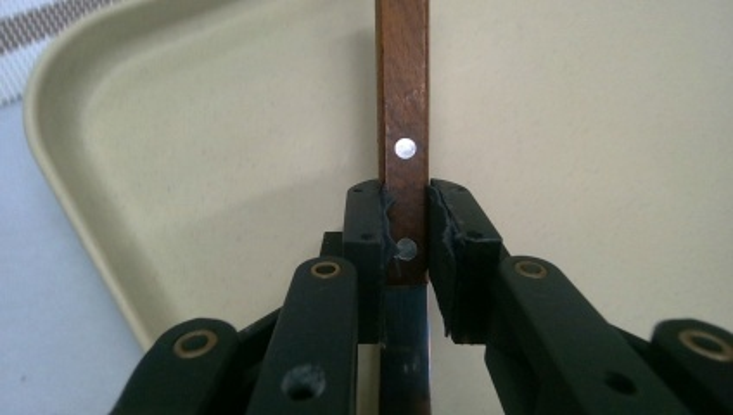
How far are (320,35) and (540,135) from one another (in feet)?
0.289

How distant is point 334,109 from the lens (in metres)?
0.126

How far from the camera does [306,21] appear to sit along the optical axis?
130 millimetres

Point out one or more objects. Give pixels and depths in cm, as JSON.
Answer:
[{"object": "handle", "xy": [407, 130], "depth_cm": 9.2}]

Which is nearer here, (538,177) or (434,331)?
(434,331)

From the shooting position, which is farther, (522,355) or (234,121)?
(234,121)

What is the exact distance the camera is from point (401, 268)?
9.4 centimetres

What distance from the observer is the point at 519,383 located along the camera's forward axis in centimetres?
6.3

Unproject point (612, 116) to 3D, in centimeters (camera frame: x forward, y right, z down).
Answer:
(14.8, 9.8, -3.6)

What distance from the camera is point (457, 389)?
4.59 inches

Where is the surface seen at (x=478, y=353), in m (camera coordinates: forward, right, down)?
(0.118, 0.035, 0.046)

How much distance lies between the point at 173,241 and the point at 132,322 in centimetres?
2.5

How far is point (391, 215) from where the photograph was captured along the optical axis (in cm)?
9.3

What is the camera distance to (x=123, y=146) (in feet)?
0.365

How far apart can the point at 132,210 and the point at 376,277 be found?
0.079 meters

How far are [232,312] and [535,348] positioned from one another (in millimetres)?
83

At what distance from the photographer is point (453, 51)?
14.0 cm

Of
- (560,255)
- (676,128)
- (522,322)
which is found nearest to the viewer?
(522,322)
